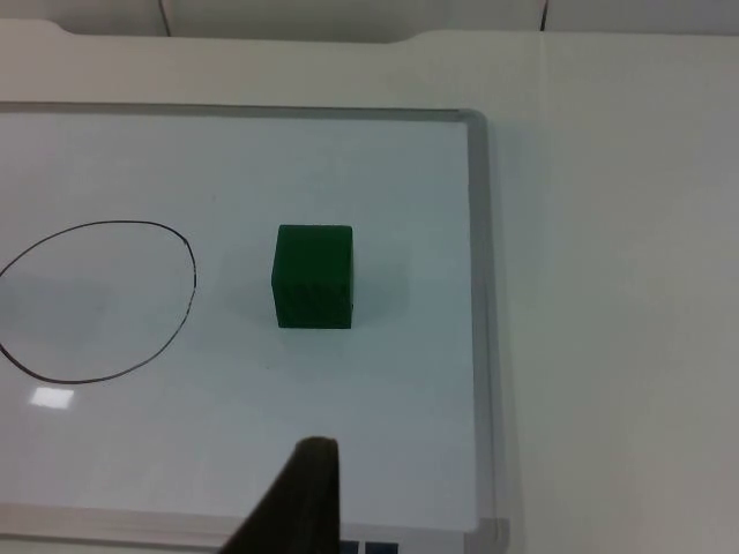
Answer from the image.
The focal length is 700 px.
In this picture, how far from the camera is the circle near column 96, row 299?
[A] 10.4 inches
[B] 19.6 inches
[B] 19.6 inches

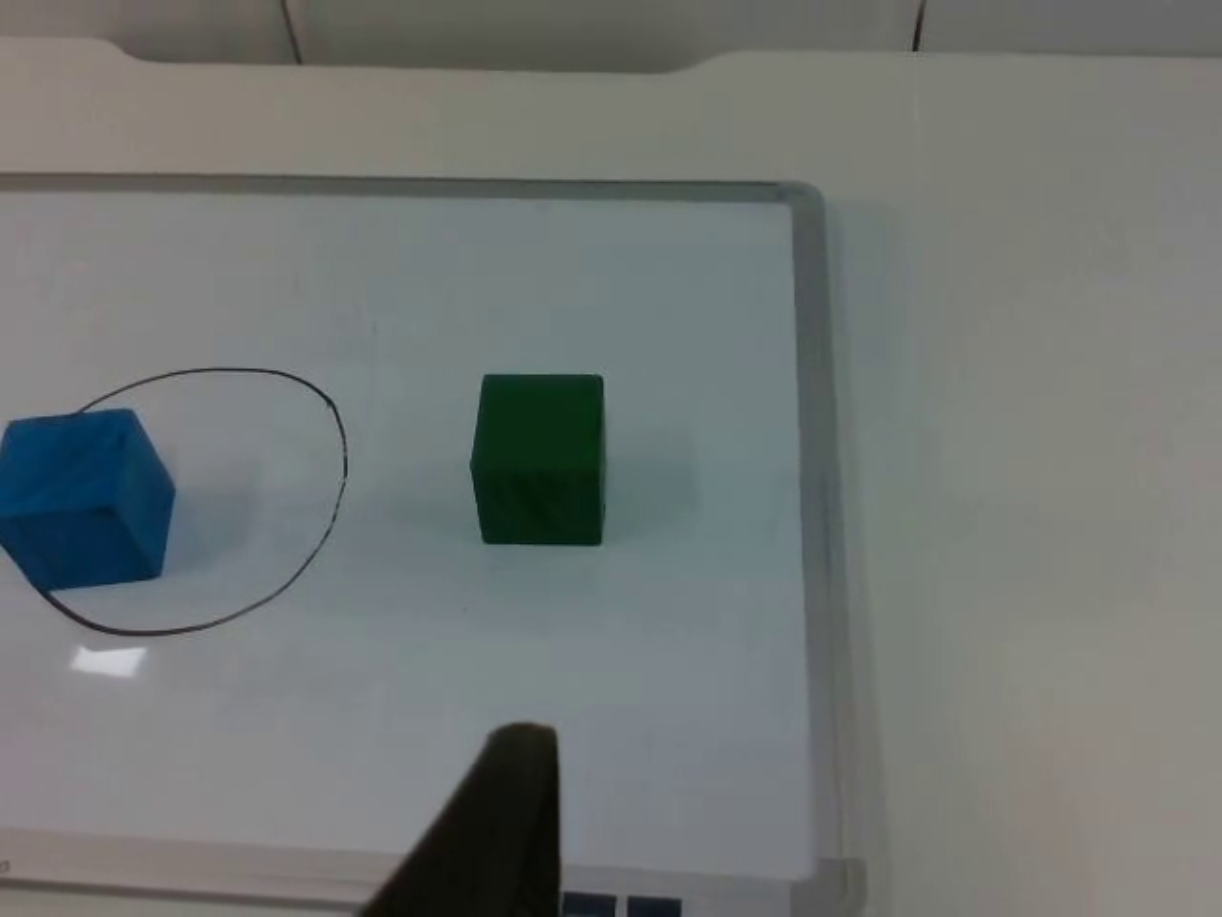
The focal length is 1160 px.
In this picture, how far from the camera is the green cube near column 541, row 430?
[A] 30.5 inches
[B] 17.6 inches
[B] 17.6 inches

